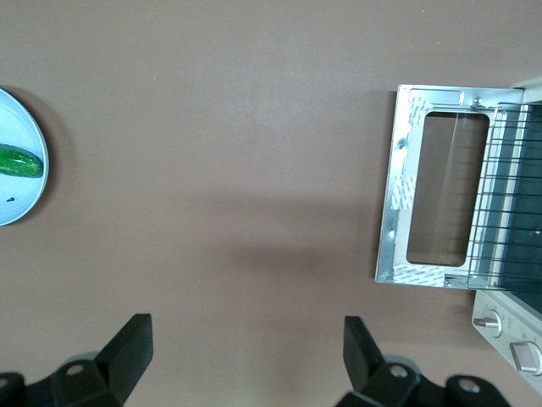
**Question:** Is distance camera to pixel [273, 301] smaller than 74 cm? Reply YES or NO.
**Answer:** YES.

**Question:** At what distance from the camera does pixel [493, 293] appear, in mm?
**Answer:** 477 mm from the camera.

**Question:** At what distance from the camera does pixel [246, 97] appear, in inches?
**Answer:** It's about 19.4 in away.

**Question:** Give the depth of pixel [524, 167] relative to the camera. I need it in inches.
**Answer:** 17.8 in, roughly.

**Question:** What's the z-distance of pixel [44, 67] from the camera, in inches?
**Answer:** 19.5 in.

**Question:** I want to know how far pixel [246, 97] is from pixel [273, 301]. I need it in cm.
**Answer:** Around 33.5 cm, point to point.

